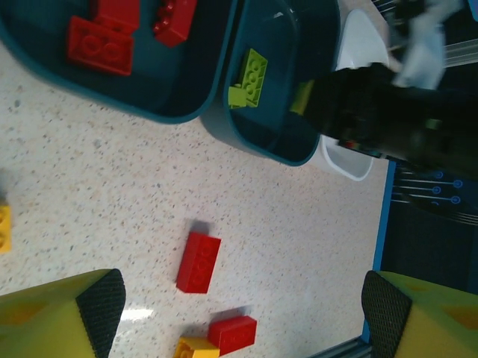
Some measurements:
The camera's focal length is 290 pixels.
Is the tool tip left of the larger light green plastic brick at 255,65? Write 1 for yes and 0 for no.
1

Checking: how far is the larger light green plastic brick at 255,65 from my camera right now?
Close to 365 millimeters.

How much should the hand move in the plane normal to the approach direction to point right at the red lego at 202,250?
Aligning the claw with the red lego at 202,250 in gripper coordinates takes 45 millimeters left and 143 millimeters down.

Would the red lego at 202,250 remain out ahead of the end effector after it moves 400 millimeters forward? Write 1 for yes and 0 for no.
0

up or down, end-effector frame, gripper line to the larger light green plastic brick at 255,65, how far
Shift 34 millimeters up to line up.

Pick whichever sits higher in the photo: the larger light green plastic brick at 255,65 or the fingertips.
The larger light green plastic brick at 255,65 is higher in the photo.

